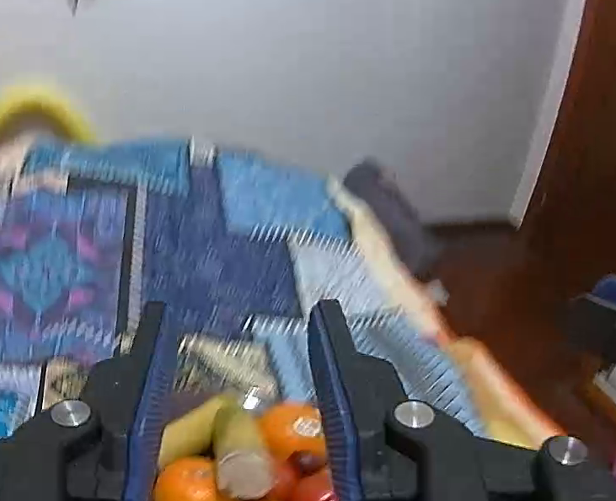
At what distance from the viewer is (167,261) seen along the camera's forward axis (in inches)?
24.38

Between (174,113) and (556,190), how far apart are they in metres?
1.720

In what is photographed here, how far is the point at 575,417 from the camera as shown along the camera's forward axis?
1379 mm

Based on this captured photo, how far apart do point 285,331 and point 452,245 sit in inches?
71.95

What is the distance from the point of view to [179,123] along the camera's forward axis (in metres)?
1.510

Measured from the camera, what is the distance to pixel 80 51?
49.60 inches

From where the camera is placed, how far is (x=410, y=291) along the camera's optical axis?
0.796 m

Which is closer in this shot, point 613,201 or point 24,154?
point 24,154

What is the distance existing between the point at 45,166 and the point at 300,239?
1.246 ft

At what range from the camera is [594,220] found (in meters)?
2.013

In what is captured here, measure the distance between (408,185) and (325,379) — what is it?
2.032m

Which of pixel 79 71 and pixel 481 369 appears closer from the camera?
pixel 481 369

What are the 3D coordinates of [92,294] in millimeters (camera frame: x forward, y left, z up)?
(545, 239, -54)

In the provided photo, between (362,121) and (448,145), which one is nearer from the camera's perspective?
(362,121)

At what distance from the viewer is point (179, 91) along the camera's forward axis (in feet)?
4.774

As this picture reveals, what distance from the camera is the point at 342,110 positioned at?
1743mm

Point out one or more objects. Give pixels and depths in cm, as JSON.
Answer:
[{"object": "blue patchwork bedspread", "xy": [211, 248], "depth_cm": 66.2}, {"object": "yellow-green banana", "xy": [190, 425], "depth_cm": 40.7}]

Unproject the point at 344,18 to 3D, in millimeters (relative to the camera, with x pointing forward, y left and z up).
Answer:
(1557, -131, 740)
